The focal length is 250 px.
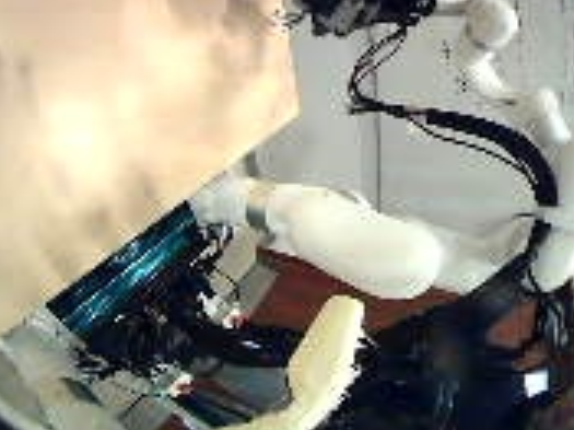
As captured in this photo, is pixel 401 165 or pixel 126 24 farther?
pixel 401 165

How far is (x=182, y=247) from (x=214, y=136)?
22.4 centimetres

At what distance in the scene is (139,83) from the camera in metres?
0.288

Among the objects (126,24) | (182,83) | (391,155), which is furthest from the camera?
(391,155)

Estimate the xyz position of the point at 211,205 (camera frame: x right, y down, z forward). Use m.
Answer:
(-0.137, -0.012, 0.470)

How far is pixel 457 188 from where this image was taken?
2.999ft

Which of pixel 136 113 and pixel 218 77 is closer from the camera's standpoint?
pixel 136 113

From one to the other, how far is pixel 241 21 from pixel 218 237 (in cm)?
45.6

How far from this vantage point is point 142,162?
0.335 metres

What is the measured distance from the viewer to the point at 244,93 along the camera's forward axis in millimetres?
482

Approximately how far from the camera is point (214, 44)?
37.2cm

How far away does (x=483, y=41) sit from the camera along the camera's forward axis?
0.907 ft

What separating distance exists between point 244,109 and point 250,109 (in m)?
0.022

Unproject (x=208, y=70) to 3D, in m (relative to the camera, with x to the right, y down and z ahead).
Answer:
(-0.148, -0.242, 0.382)

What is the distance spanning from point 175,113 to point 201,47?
0.128m

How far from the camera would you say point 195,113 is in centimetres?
38.8

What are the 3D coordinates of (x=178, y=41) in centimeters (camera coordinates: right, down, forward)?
(-18.2, -25.4, 31.0)

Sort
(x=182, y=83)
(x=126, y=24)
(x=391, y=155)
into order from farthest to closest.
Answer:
1. (x=391, y=155)
2. (x=182, y=83)
3. (x=126, y=24)

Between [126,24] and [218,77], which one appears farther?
[218,77]

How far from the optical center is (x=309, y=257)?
0.344 m

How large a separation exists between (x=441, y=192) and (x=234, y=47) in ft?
3.155

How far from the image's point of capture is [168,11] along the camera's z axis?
0.273m

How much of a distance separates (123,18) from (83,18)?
0.058 metres
